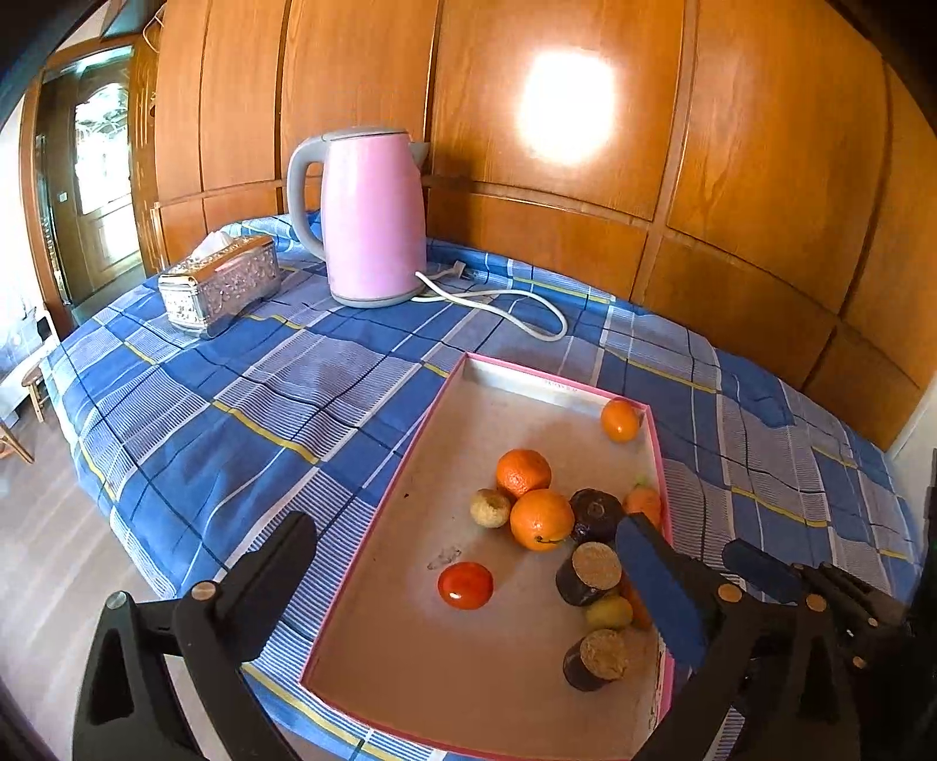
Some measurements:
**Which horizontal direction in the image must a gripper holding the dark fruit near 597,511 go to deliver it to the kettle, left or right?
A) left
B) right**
A

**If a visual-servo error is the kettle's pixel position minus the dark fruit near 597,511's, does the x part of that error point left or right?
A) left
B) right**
A

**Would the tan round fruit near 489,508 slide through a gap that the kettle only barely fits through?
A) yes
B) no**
A

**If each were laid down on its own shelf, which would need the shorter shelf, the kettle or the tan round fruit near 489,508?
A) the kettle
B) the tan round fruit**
B

